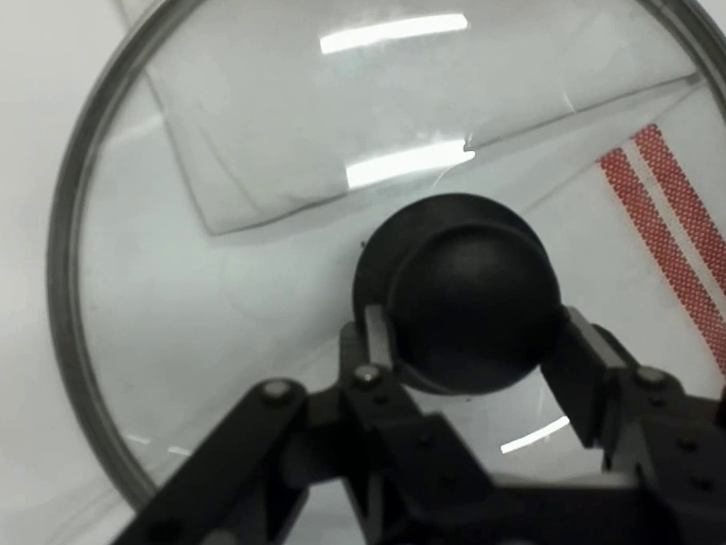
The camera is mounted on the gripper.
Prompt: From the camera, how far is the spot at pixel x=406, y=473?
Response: 9 cm

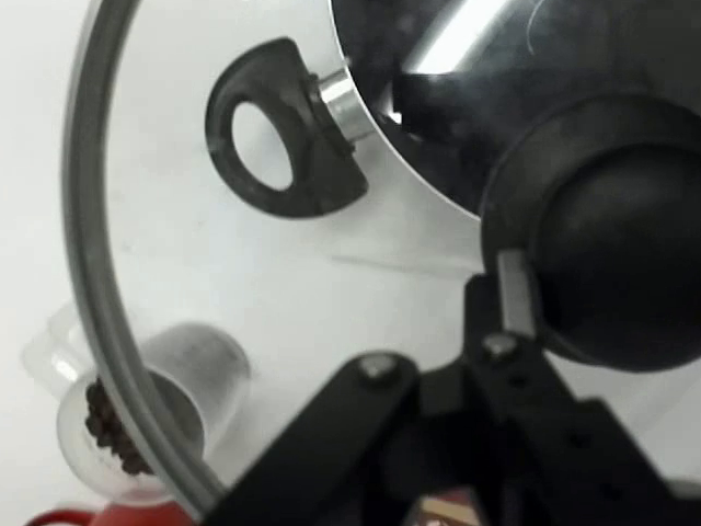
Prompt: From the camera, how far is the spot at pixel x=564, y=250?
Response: 15 cm

